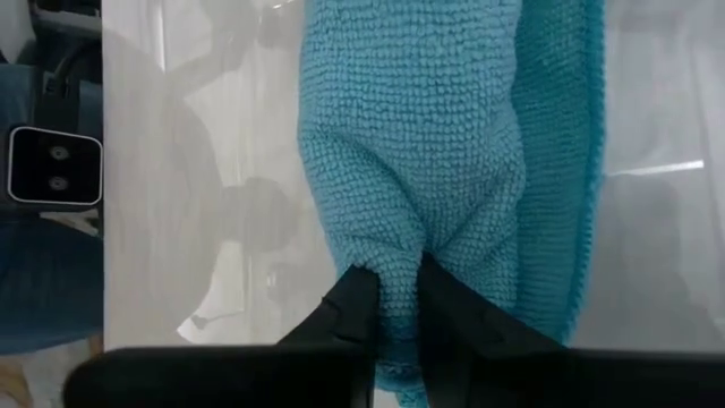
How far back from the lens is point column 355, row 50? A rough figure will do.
0.09 meters
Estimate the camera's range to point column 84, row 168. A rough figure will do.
0.22 meters
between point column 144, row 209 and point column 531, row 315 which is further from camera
Point column 144, row 209
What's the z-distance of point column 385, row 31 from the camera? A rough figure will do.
0.08 meters
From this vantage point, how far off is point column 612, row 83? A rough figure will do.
0.10 meters
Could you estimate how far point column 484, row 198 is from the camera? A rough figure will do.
0.09 meters
